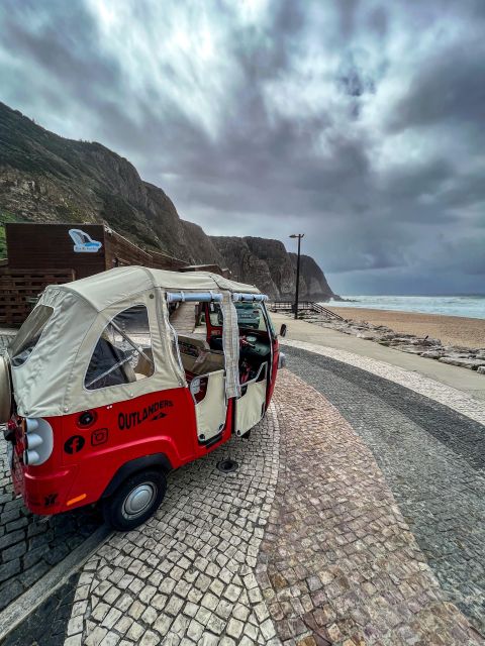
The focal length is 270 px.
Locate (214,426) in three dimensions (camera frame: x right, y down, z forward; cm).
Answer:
(-36, 133, 343)

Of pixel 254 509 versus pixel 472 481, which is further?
pixel 472 481

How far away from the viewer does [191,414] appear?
3033 millimetres

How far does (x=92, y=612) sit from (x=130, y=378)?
1.78 m

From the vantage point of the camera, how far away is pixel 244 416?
3.96m

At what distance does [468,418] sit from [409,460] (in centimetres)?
280

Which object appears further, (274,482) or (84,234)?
(84,234)

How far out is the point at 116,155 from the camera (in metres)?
72.4

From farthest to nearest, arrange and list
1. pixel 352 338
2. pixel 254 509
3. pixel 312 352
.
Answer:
pixel 352 338
pixel 312 352
pixel 254 509

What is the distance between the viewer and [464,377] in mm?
8617

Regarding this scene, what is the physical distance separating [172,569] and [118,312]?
2.37m

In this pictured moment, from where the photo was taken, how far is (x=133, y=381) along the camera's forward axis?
2564mm

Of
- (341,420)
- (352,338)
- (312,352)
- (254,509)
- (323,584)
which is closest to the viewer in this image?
(323,584)

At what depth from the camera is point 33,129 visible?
172ft

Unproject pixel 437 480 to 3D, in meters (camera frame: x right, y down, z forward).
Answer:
(2.78, 2.26, 3.80)

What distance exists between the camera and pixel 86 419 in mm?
2189

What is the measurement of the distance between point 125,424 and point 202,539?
1.45 metres

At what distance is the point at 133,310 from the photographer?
103 inches

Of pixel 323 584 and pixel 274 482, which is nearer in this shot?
pixel 323 584

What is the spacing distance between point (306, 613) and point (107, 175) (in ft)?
267

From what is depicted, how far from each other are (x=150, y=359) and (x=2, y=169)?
41.5 metres

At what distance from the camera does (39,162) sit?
124ft

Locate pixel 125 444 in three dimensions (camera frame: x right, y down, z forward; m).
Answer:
(-1.08, 1.12, 2.45)
